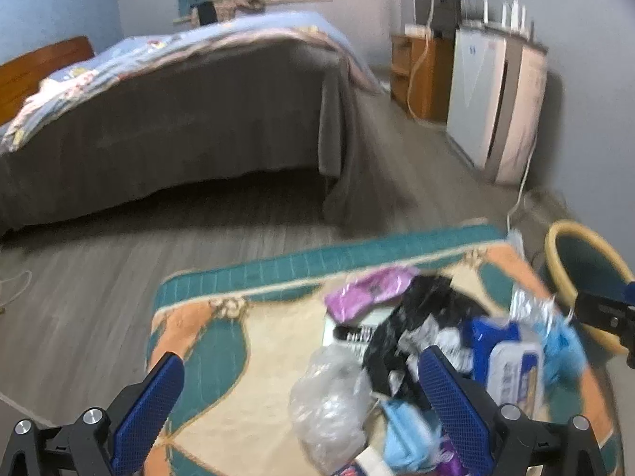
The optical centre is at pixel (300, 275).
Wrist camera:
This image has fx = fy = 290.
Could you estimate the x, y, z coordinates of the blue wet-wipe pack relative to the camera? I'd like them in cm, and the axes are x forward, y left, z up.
(18.4, -17.0, -7.7)
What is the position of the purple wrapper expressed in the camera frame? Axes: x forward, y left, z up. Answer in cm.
(30.2, -6.9, -1.5)
